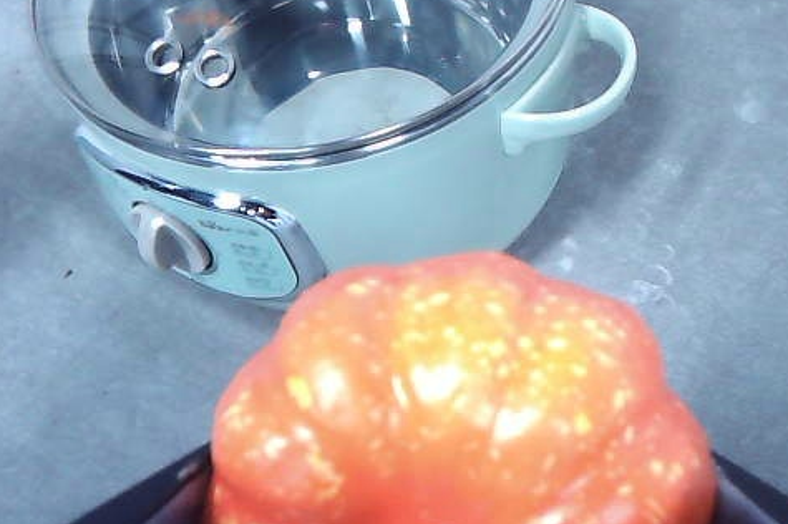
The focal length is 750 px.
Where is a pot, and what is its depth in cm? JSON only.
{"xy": [332, 100], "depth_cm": 46.6}
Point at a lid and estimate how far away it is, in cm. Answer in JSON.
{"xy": [206, 45], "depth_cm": 43.7}
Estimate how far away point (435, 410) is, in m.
0.102
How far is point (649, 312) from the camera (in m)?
0.393
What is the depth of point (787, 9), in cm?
49.2
